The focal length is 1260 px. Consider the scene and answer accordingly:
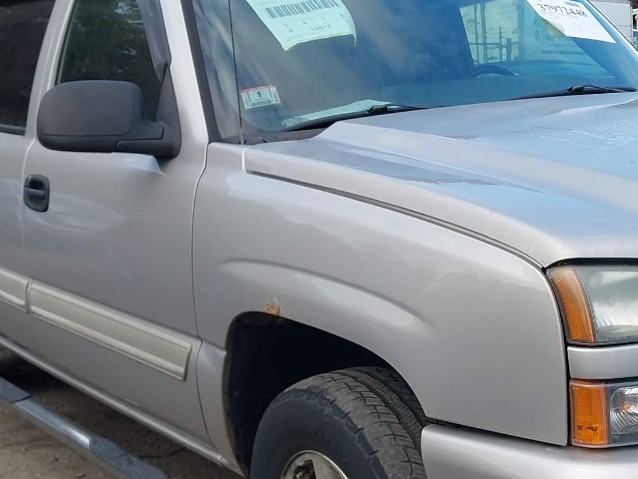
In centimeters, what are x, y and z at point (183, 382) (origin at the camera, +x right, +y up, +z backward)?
(-38, -40, -357)

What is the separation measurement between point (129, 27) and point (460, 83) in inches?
42.1

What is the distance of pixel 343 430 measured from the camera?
2.78 meters

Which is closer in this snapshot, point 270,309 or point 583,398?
point 583,398

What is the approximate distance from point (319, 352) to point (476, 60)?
1.08 meters

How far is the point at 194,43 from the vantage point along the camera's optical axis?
3670mm

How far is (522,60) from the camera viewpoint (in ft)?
12.9

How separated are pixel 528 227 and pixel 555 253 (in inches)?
3.7

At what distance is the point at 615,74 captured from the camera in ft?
13.3

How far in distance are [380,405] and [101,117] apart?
1184mm

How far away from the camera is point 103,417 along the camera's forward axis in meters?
5.66

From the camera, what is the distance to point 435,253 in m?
2.60

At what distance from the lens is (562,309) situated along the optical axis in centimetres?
235

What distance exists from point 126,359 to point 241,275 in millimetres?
832

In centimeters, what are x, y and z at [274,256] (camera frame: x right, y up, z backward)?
(-11, -4, -310)

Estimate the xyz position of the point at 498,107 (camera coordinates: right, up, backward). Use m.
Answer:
(0.50, 0.37, -3.53)

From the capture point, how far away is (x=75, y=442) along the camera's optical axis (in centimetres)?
424

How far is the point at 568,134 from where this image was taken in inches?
122

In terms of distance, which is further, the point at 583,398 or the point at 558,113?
the point at 558,113

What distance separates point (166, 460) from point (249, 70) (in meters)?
2.03
